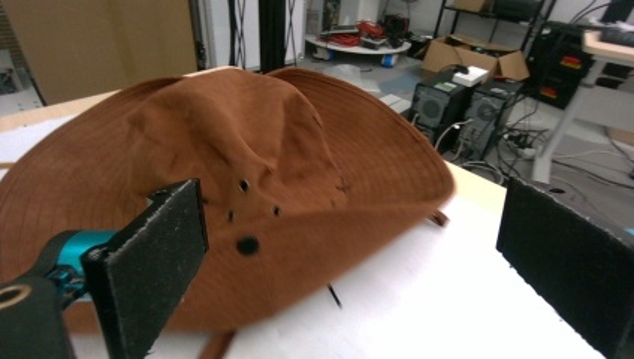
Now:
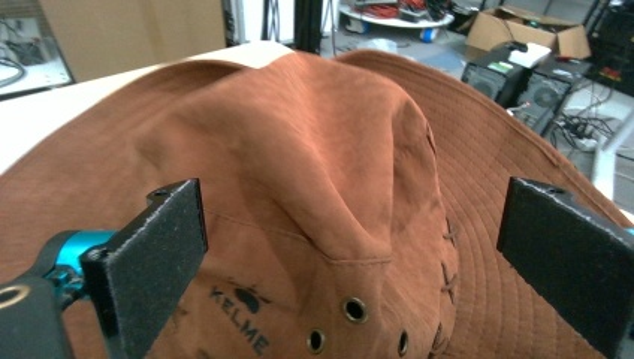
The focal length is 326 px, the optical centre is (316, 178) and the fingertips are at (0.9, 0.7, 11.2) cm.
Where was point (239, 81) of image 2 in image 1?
[189, 81]
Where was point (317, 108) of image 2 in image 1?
[242, 100]
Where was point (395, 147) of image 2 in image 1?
[288, 120]
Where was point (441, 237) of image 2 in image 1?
[334, 186]
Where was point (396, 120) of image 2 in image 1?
[290, 105]
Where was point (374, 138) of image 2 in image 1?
[270, 112]
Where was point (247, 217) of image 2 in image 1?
[194, 156]
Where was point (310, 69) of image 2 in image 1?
[241, 79]
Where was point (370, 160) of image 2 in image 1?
[266, 124]
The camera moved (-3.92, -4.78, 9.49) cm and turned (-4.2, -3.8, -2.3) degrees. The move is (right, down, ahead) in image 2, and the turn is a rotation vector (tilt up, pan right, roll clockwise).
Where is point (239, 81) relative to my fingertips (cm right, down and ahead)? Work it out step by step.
In image 1: (189, 81)
Lens distortion: small
With the camera's turn undone = (189, 81) rotated by (4.2, 3.8, 2.3) degrees = (215, 52)
Shift in y = 52 - 81 = -29 px
Pixels from centre = 52 - 178 = -126 px
Depth = (focal length * move down - pixels from centre * move ahead) / shift = (326 * (-4.78) - (-126) * 9.49) / (-29) = (-1558.28 - (-1195.74)) / (-29) = -362.54 / (-29) = 12.5 cm
Right of the camera = (x - centre x) * depth / focal length = (239 - 316) * 12.5 / 326 = -3.0 cm
Down from the camera = (y - centre y) * depth / focal length = (81 - 178) * 12.5 / 326 = -3.7 cm
Offset = (right, down, depth) - fingertips = (-3.0, -3.7, 12.5) - (0.9, 0.7, 11.2) = (-3.9, -4.4, 1.3) cm
Would closing now pinch that exact spot? no
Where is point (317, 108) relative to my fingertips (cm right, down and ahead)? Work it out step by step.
In image 1: (242, 100)
Lens distortion: small
With the camera's turn undone = (242, 100) rotated by (4.2, 3.8, 2.3) degrees = (267, 73)
Shift in x = 267 - 317 = -50 px
Pixels from centre = 267 - 316 = -49 px
Depth = (focal length * move right - pixels from centre * move ahead) / shift = (326 * (-3.92) - (-49) * 9.49) / (-50) = (-1277.92 - (-465.01)) / (-50) = -812.91 / (-50) = 16.3 cm
Right of the camera = (x - centre x) * depth / focal length = (317 - 316) * 16.3 / 326 = 0.1 cm
Down from the camera = (y - centre y) * depth / focal length = (108 - 178) * 16.3 / 326 = -3.5 cm
Offset = (right, down, depth) - fingertips = (0.1, -3.5, 16.3) - (0.9, 0.7, 11.2) = (-0.8, -4.2, 5.1) cm
Would closing now pinch that exact spot? no
